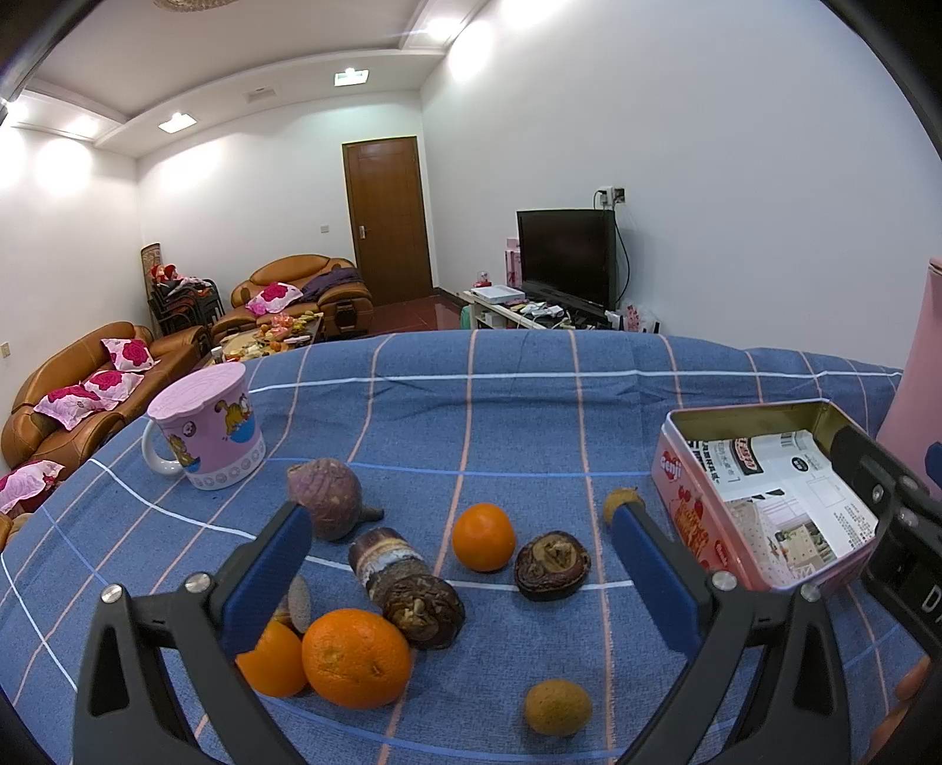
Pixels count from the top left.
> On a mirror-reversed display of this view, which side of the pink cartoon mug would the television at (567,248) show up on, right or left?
left
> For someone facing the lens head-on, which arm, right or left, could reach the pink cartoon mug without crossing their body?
right
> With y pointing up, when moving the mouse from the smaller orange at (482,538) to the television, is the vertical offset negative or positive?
positive
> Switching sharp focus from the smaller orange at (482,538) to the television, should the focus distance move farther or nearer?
farther
